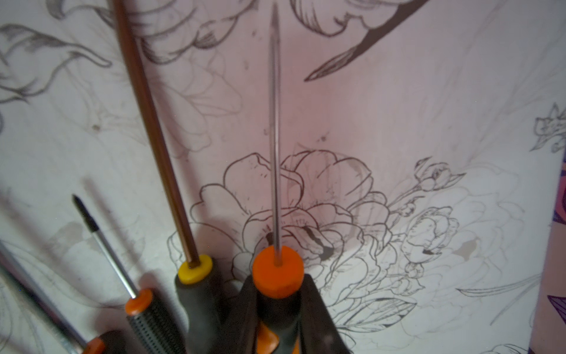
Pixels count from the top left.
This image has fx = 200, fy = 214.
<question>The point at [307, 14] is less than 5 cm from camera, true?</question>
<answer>no</answer>
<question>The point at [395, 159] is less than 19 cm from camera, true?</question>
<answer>yes</answer>
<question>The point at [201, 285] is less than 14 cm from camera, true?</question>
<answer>yes</answer>
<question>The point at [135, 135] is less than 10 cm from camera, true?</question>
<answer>yes</answer>
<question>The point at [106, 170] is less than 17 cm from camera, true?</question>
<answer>yes</answer>
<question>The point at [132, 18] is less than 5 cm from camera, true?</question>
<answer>no</answer>
